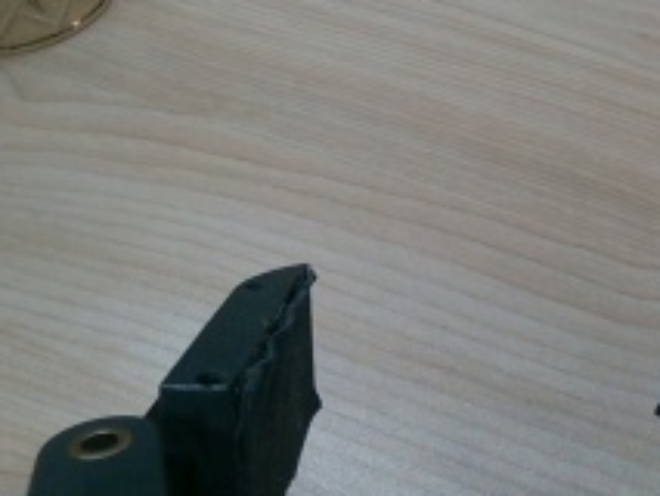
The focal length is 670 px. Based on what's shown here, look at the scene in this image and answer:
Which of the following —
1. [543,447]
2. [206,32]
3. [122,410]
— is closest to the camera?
[543,447]

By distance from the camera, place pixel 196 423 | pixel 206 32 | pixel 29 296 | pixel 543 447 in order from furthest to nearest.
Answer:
pixel 206 32
pixel 29 296
pixel 543 447
pixel 196 423

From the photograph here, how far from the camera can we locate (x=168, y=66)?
0.25 m

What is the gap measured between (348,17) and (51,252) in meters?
0.13

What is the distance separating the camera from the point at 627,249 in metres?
0.17

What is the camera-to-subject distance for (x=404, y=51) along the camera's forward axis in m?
0.24

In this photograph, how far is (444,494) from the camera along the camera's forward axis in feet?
0.48

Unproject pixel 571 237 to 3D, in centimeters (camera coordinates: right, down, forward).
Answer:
(6.7, -0.3, 18.0)

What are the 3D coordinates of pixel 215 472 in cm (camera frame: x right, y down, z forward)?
(-1.2, 2.4, 7.3)

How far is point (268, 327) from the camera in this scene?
8.6 cm

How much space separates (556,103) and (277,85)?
9.3 centimetres

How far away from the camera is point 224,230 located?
20.1 centimetres

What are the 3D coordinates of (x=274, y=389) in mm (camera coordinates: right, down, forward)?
(-6, 17, 82)

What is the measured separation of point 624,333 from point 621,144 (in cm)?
6.7

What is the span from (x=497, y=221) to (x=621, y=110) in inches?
2.40

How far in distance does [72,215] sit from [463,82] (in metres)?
0.13

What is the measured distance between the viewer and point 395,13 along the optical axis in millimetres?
250

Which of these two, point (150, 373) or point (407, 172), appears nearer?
point (150, 373)

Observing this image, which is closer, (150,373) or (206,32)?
(150,373)

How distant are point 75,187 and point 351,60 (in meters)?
0.10

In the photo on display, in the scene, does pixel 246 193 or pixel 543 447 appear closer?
pixel 543 447

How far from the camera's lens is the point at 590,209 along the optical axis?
7.27 inches

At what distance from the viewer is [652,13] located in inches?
9.06
